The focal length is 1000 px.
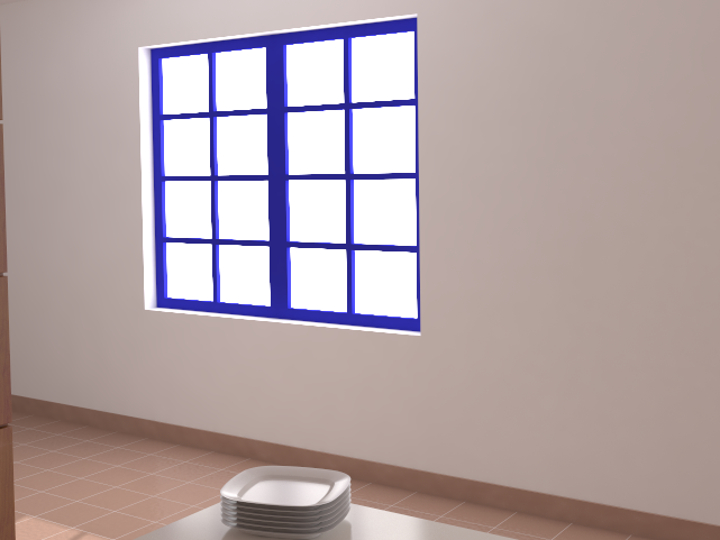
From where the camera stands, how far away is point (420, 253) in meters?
4.47

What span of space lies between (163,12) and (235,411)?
213 centimetres

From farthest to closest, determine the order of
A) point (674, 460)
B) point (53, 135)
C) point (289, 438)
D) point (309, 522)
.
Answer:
point (53, 135), point (289, 438), point (674, 460), point (309, 522)

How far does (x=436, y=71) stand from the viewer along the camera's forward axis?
4342 mm

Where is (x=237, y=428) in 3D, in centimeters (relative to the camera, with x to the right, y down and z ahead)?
(-63, 81, 514)

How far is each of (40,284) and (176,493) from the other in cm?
194

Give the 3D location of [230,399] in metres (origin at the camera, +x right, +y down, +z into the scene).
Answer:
(-0.67, 0.66, 5.14)

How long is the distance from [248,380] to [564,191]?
1.92m

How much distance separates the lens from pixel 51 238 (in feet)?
19.0

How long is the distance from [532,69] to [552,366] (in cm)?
123

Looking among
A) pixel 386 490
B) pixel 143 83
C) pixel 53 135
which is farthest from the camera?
pixel 53 135

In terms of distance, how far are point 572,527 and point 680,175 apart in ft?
4.83

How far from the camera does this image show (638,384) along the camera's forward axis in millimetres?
4012

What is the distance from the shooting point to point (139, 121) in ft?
17.5

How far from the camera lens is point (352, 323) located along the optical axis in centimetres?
482

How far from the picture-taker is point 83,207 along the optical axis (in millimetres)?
5614

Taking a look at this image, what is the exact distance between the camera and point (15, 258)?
235 inches

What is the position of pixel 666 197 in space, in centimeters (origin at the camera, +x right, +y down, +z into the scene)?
(117, -28, 388)

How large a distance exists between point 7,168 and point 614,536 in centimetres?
404

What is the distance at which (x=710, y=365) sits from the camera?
3.86 metres

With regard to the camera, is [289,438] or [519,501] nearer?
[519,501]

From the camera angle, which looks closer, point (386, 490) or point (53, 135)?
point (386, 490)

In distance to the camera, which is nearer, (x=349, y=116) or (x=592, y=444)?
(x=592, y=444)
